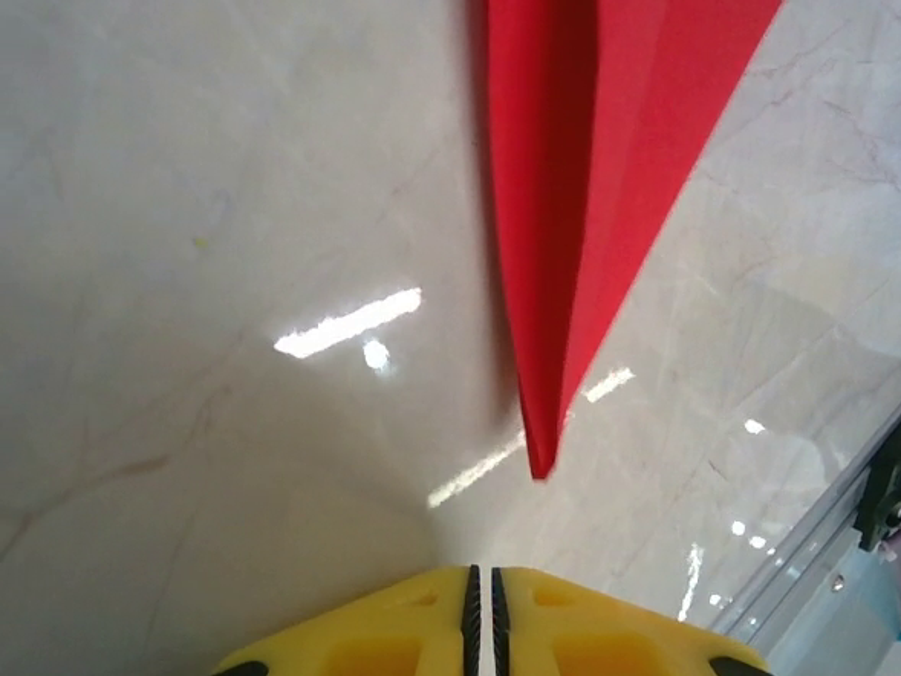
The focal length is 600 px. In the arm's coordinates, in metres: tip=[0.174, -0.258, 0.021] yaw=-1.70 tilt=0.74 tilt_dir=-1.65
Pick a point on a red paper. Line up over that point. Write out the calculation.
Red paper: pixel (609, 91)
Going straight down, the gripper lands at: (454, 571)
Offset right in the image: about 0.023 m
Offset up in the image: about 0.072 m
Image right, in the arm's axes = (cos(yaw), sin(yaw)) = (cos(-1.70), sin(-1.70)) = (-0.129, -0.992)
Image up, in the arm's axes = (-sin(yaw), cos(yaw)) = (0.992, -0.129)
Move = offset right * image right + offset up * image up = 0.023 * (-0.129, -0.992) + 0.072 * (0.992, -0.129) = (0.068, -0.032) m
New position = tip + move = (0.174, -0.258) + (0.068, -0.032) = (0.242, -0.290) m
Distance to move = sqrt(0.068^2 + (-0.032)^2) = 0.075 m
Lined up before the move (within 0.02 m)? 0.075 >= 0.02, so no
